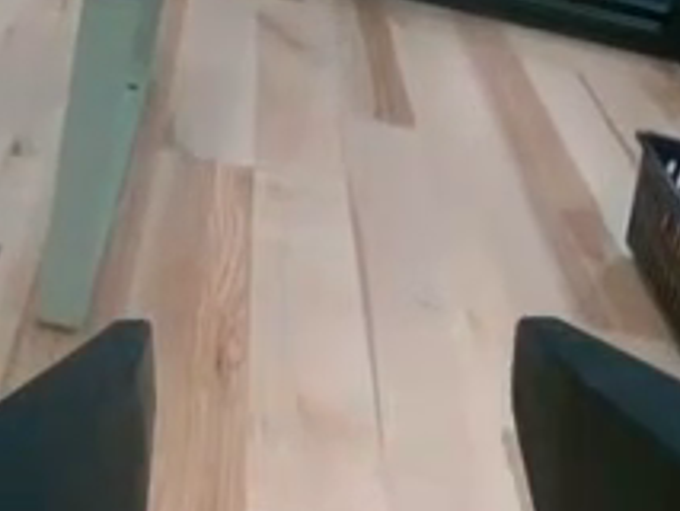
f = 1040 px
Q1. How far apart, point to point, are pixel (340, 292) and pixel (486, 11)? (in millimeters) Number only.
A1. 406

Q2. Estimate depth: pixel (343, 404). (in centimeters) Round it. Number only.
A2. 35

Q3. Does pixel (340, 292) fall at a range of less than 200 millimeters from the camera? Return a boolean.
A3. false

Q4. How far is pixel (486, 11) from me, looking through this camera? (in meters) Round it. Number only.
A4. 0.75

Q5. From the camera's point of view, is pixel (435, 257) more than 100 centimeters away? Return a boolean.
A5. false

